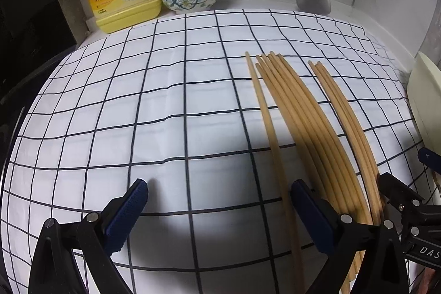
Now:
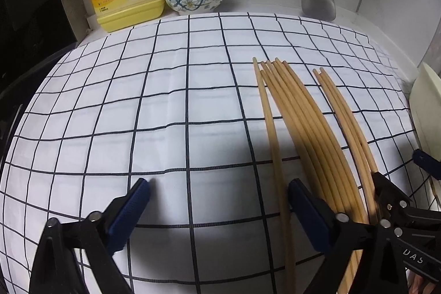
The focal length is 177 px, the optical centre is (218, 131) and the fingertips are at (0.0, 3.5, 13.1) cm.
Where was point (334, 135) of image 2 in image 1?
[330, 124]
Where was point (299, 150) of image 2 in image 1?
[296, 139]
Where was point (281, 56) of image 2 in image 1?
[275, 50]
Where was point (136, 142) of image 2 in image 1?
[137, 135]
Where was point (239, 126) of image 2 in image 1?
[236, 116]
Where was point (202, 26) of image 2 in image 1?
[198, 24]
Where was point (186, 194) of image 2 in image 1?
[185, 182]
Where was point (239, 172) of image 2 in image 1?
[237, 159]
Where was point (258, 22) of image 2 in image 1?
[253, 17]
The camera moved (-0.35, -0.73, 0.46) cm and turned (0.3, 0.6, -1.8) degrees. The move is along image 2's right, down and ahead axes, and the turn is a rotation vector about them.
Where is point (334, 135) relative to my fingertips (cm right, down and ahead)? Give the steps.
In image 1: (330, 124)
Lens distortion: too large to triangulate
Estimated depth ≈ 13.2 cm
Right of the camera ≈ 10.2 cm
Down from the camera ≈ 0.4 cm
From the fingertips = (right, down, depth) − fingertips = (10.2, 0.4, 13.2) − (0.0, 3.5, 13.1) = (10.2, -3.1, 0.1) cm
Between the fingers? no
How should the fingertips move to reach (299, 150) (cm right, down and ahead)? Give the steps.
In image 1: (296, 139)
Lens distortion: small
With the camera's turn undone = (296, 139) rotated by (-0.3, -0.6, 1.8) degrees = (294, 142)
Shift in y = 142 − 150 = -8 px, too small to triangulate
Estimated depth ≈ 12.8 cm
Right of the camera ≈ 6.4 cm
Down from the camera ≈ 1.5 cm
From the fingertips = (right, down, depth) − fingertips = (6.4, 1.5, 12.8) − (0.0, 3.5, 13.1) = (6.4, -2.0, -0.3) cm
Between the fingers? no
